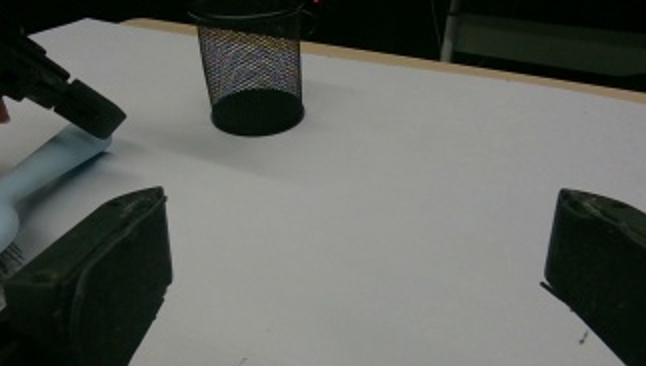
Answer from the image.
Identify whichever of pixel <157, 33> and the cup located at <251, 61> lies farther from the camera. Pixel <157, 33> is more distant.
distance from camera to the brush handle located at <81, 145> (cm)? Approximately 30.6 cm.
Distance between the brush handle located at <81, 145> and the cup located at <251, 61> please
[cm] Around 13.5 cm, point to point.
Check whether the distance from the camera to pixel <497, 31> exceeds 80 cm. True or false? True.
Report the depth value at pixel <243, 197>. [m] Looks like 0.293 m.
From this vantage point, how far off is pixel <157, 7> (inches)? Close to 62.4 in.
